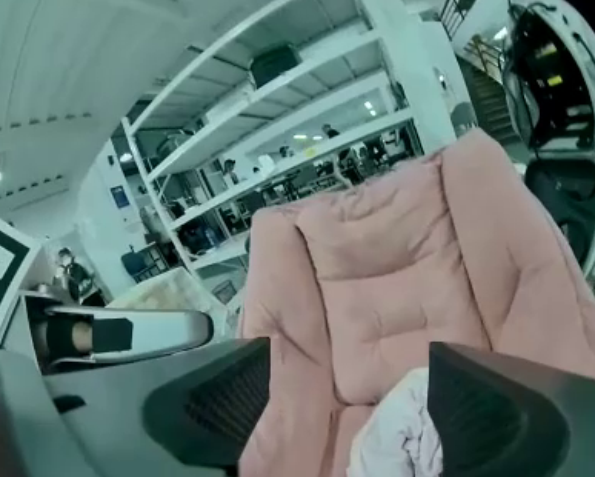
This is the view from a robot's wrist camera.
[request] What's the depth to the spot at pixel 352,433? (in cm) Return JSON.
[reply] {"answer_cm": 35.3}
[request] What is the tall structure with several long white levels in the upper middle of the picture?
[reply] It is a white shelving unit.
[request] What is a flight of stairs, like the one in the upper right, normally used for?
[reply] It is used for walking up or down between floors.
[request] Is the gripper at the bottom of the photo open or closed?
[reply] It is open.
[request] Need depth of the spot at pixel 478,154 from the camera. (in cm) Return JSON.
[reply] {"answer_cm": 33.5}
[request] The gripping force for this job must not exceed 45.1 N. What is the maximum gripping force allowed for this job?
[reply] 45.1 N
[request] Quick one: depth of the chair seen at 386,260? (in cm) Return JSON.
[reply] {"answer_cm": 46.6}
